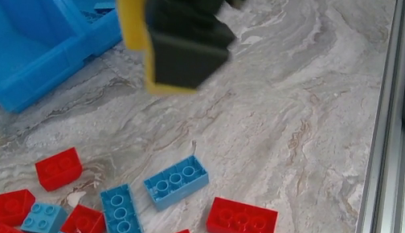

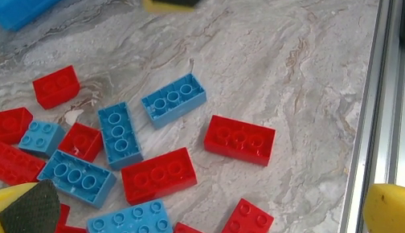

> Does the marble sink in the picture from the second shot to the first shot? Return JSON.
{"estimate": "yes"}
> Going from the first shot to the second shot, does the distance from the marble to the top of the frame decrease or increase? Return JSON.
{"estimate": "decrease"}
